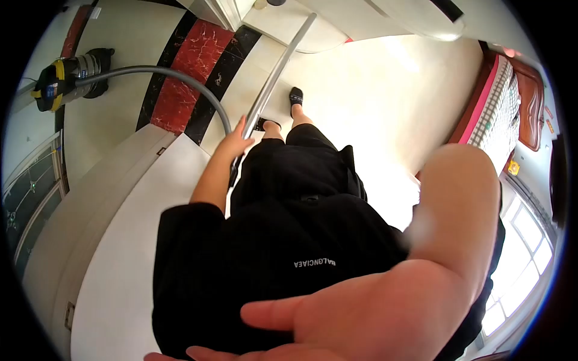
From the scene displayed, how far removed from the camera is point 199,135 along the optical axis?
1.146 metres

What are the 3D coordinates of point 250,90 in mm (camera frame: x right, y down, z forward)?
(-193, -543, 994)

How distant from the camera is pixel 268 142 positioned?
54.5 cm

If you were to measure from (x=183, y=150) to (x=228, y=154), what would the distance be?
76.1 cm

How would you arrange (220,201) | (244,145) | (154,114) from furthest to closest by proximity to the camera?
(154,114) > (244,145) > (220,201)

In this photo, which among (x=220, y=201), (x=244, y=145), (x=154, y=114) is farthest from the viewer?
(x=154, y=114)

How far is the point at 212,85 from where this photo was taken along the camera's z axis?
974 mm

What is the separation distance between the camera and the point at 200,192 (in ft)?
1.271

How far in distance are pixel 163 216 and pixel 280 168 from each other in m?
0.292

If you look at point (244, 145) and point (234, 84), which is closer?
point (244, 145)

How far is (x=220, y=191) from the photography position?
0.408m

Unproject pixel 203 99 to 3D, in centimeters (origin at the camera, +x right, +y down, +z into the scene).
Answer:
(-51.0, -52.3, 102.2)

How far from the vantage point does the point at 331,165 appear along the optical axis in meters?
0.481

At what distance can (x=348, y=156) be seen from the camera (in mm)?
548

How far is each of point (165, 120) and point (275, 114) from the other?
0.766 metres

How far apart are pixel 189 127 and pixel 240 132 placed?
84.0cm

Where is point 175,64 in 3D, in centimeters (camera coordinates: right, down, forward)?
(-67.8, -73.7, 84.2)

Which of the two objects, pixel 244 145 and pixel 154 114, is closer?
pixel 244 145

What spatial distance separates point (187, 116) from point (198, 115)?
0.079 metres

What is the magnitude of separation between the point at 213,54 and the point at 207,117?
42.0cm

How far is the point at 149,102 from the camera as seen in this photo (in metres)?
0.932

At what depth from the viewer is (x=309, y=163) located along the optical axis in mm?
465
